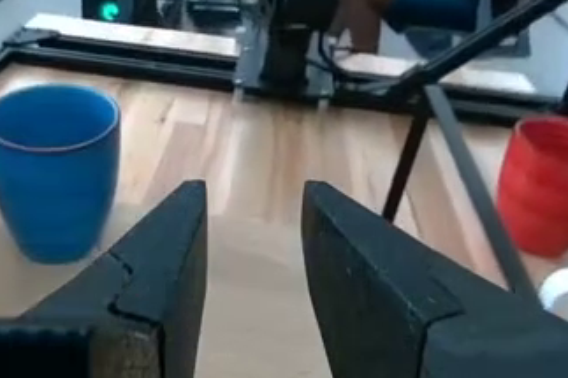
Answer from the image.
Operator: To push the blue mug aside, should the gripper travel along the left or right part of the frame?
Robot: left
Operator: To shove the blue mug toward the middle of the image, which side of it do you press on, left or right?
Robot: left
